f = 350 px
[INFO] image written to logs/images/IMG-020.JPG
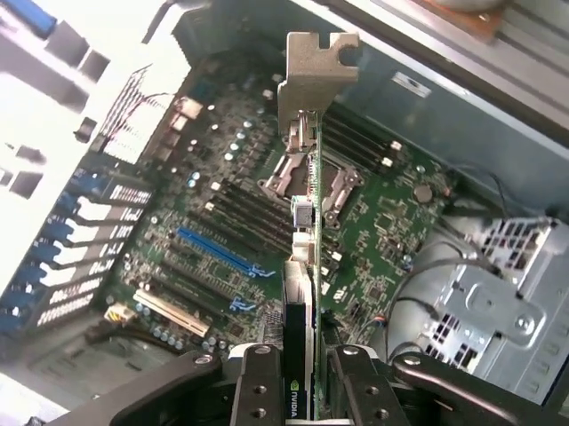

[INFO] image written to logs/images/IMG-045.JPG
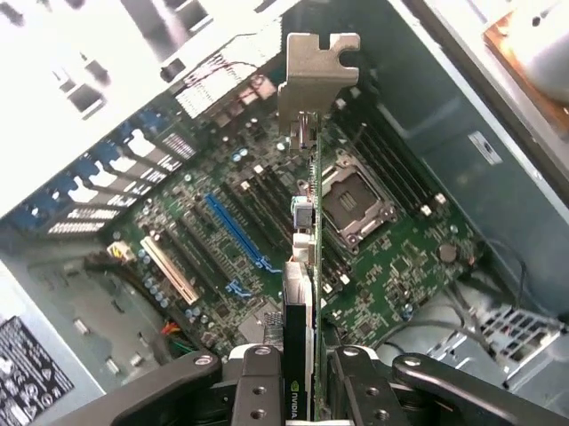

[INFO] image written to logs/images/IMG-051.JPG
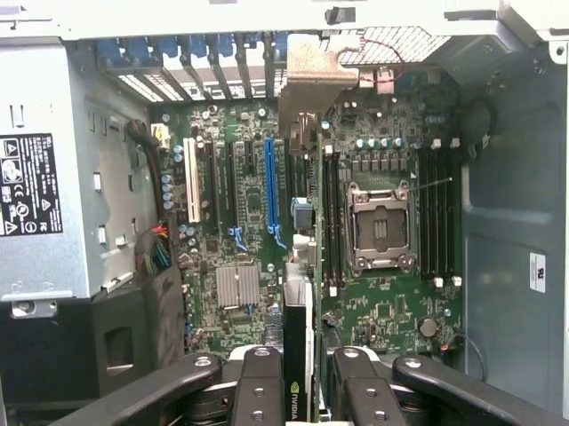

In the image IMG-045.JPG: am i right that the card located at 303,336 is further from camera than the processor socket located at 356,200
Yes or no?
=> No.
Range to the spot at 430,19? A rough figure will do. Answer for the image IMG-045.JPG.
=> 24 centimetres from the camera.
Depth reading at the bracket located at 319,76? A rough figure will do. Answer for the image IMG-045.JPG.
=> Depth: 12 centimetres.
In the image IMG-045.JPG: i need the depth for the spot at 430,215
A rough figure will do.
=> Around 39 centimetres.
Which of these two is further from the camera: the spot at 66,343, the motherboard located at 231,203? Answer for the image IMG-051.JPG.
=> That would be the motherboard located at 231,203.
